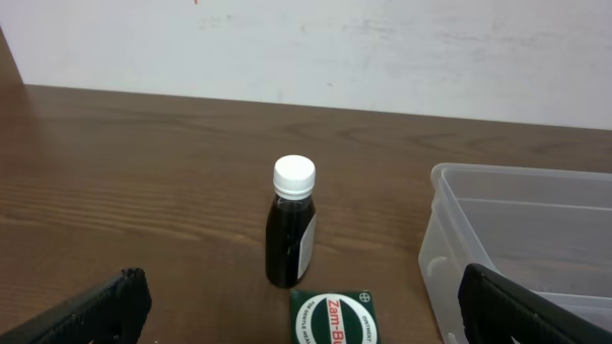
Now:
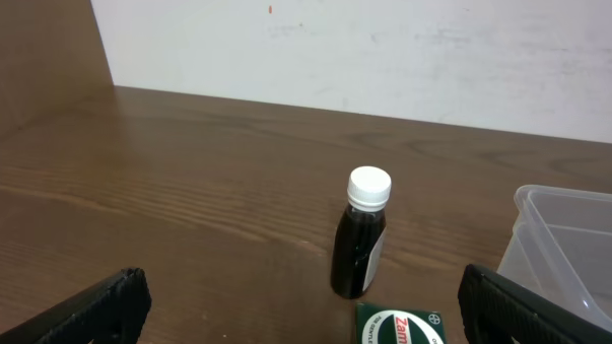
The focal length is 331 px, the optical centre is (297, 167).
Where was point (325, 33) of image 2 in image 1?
[254, 25]
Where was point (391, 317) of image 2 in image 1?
[324, 300]
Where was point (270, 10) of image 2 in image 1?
[196, 1]
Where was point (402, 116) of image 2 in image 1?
[335, 105]
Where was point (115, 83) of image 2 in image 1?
[25, 82]
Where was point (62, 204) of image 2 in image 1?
out of view
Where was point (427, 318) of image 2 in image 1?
[358, 297]
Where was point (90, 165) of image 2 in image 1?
out of view
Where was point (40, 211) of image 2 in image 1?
out of view
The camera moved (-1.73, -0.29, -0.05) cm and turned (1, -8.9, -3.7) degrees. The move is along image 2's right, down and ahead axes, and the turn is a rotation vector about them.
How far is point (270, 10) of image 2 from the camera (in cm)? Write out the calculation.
Same point in image 1: (196, 1)
Lens distortion: small
With the camera's turn undone = (196, 1) rotated by (-1, 8.9, 3.7) degrees = (261, 9)
Parallax in x = 261 − 270 = -9 px, too small to triangulate
Estimated depth ≈ 55.4 cm
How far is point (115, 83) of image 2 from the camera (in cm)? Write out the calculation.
Same point in image 1: (25, 82)
Lens distortion: small
With the camera's turn undone = (25, 82) rotated by (-1, 8.9, 3.7) degrees = (108, 82)
Parallax in x = 108 − 115 = -7 px, too small to triangulate
Estimated depth ≈ 71.2 cm
